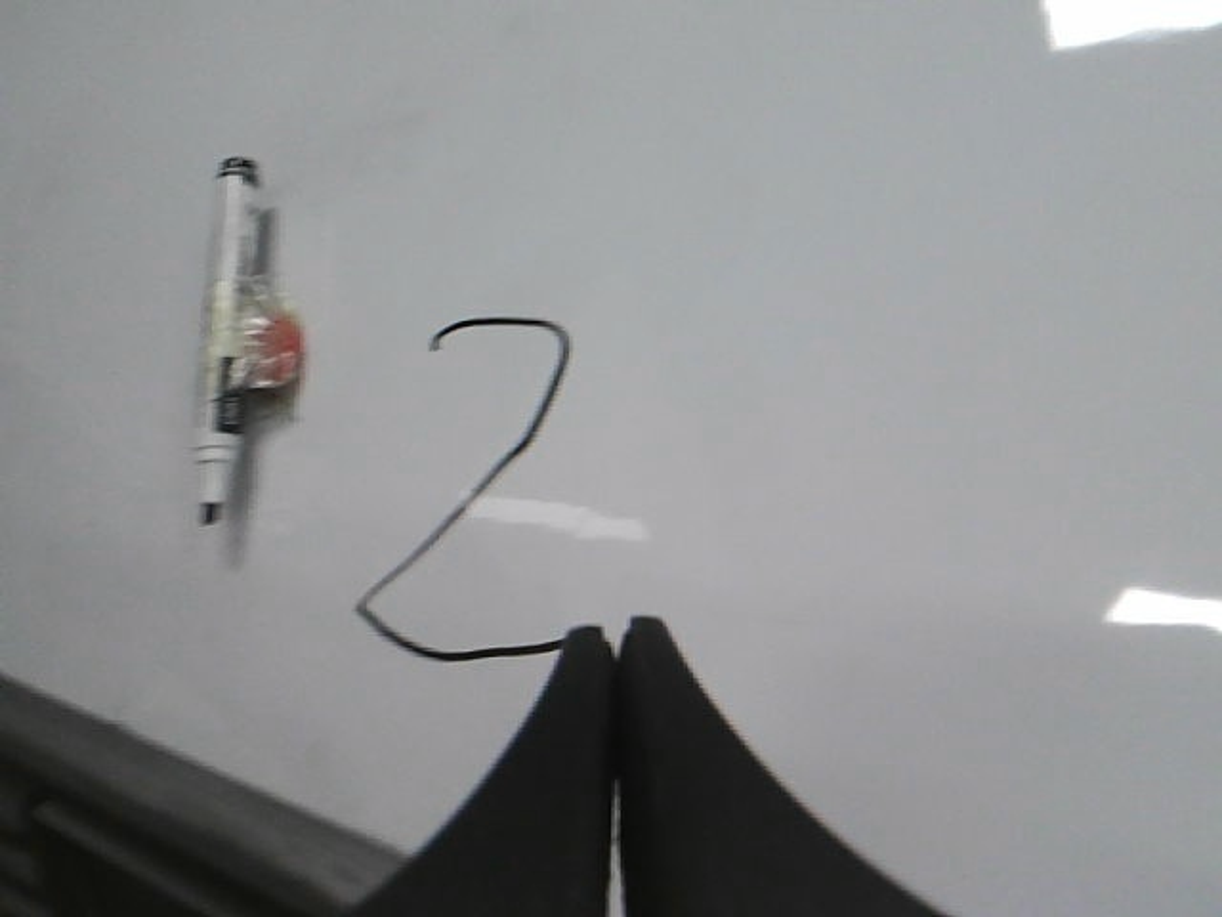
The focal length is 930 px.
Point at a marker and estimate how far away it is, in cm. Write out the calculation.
Pixel: (222, 392)
Opposite edges: (214, 523), (237, 156)
Size in the image = √((237 - 214)² + (523 - 156)²) = 368 px
Actual size ≈ 13.8 cm
Distance = focal length · actual size / size in the image = 930 · 13.8 / 368 = 34.9 cm
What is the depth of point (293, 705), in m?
0.320
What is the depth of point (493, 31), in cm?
33.3
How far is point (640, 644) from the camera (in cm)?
10.5
